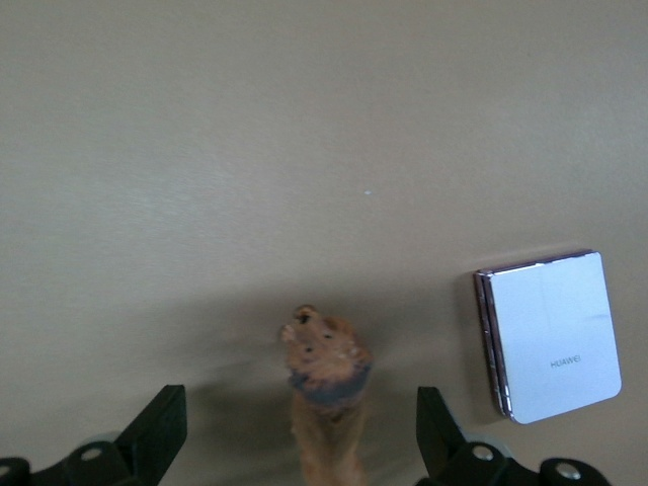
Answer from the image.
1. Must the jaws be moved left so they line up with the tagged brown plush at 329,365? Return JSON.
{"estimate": false}
